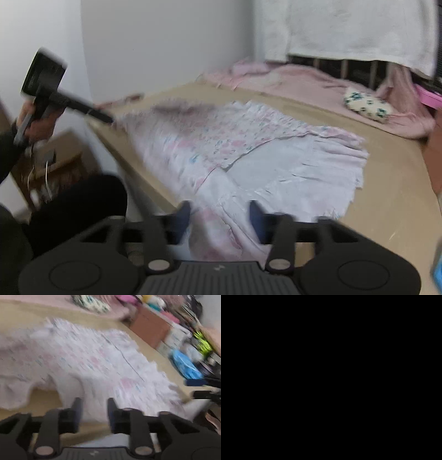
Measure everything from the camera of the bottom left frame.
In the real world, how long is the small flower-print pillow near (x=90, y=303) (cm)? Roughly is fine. 18 cm
